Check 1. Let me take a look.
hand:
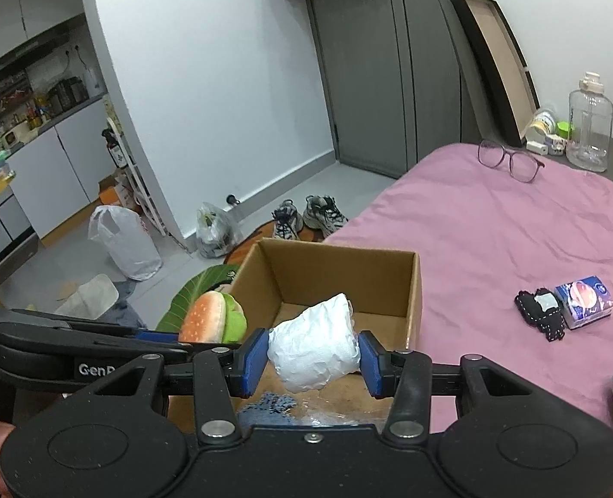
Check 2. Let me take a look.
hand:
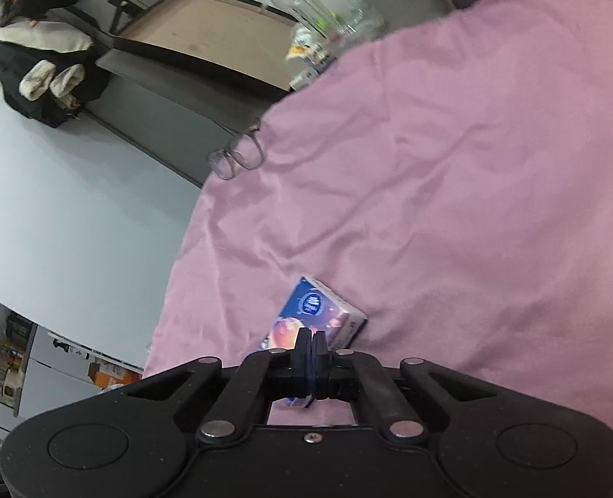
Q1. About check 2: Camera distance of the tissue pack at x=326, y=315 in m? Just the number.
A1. 0.18

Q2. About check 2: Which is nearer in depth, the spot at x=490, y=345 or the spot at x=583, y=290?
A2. spot at x=583, y=290

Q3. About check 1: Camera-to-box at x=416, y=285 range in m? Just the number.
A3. 0.24

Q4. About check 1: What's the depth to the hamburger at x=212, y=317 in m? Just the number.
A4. 0.18

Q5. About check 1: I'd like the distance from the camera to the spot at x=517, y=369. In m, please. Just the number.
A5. 0.24

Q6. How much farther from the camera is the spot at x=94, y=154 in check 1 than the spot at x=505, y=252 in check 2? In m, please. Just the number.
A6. 1.69

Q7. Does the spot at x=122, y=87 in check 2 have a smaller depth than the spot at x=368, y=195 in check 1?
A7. Yes.

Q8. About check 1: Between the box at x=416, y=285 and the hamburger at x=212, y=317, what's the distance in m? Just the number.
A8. 0.15

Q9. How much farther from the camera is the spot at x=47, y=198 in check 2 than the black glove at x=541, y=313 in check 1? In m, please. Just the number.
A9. 0.76

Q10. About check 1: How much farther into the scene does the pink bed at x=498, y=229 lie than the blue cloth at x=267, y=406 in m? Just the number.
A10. 0.12

